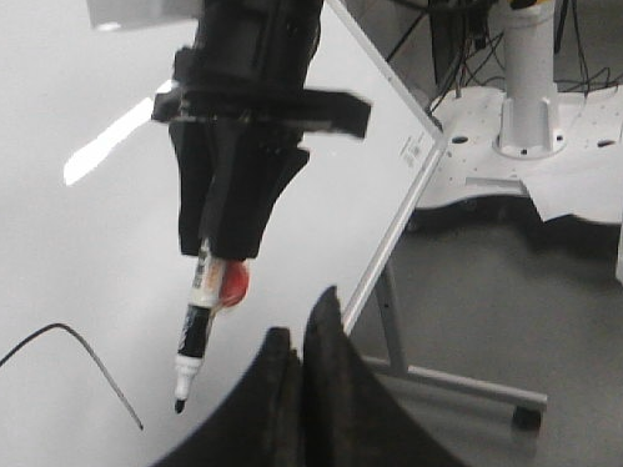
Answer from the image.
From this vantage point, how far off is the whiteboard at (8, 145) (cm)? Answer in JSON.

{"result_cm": 45}

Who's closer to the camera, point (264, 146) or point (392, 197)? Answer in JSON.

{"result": "point (264, 146)"}

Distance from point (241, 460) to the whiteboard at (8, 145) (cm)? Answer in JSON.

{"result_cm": 44}

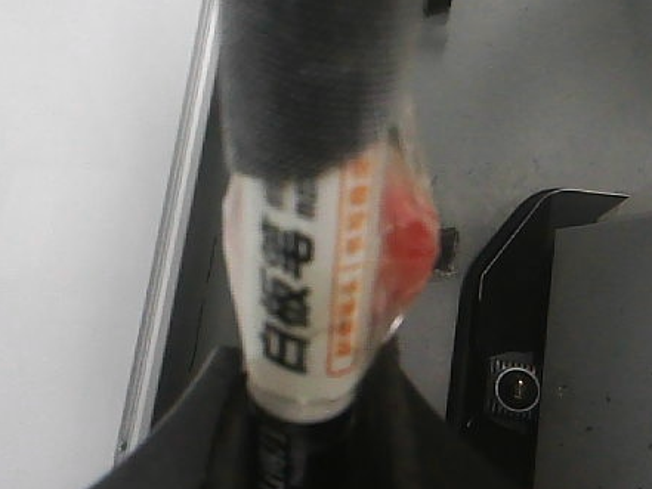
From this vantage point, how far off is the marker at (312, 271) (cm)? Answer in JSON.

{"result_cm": 9}

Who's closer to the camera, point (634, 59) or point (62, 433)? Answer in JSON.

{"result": "point (62, 433)"}

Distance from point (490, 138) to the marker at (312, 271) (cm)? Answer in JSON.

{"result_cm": 106}

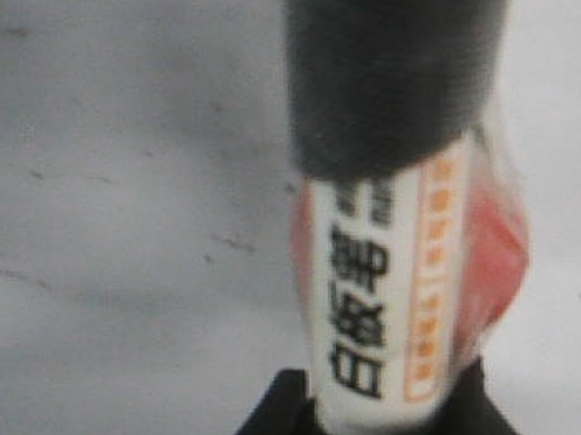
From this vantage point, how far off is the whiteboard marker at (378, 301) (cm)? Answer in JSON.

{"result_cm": 9}

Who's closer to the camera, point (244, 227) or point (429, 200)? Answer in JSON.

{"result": "point (429, 200)"}

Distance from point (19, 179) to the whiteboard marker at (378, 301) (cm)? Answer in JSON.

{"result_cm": 7}

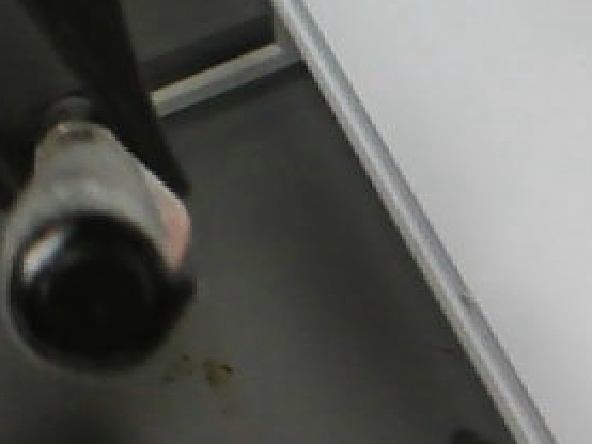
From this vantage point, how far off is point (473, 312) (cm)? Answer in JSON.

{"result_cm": 46}

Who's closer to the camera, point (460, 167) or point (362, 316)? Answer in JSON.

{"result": "point (460, 167)"}

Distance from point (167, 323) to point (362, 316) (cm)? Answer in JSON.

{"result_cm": 109}

